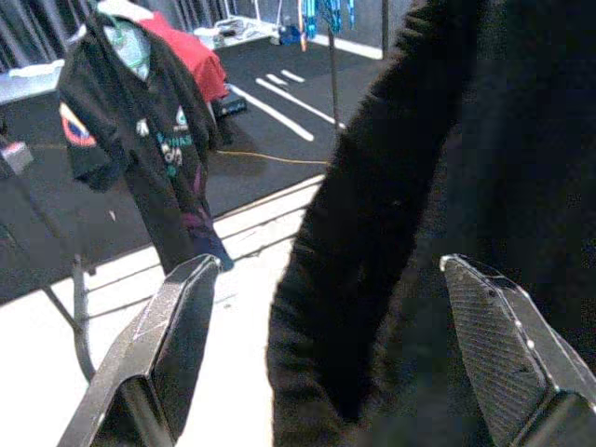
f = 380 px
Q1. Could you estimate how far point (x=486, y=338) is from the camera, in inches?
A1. 3.4 in

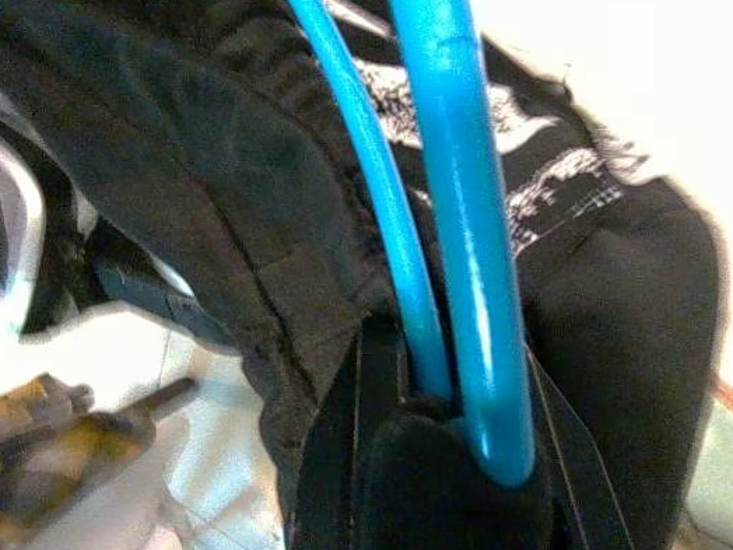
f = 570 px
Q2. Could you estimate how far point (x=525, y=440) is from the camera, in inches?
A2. 2.5 in

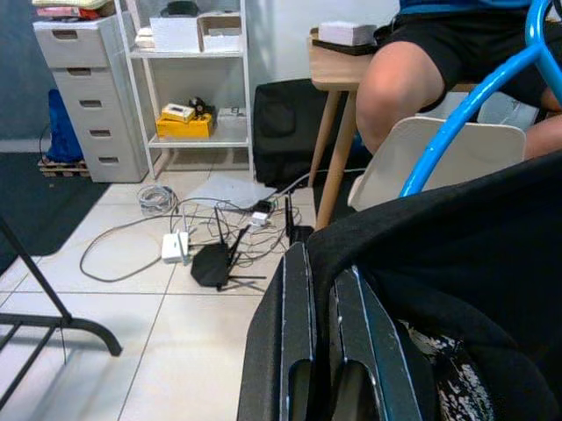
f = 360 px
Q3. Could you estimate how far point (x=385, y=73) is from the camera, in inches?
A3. 29.2 in

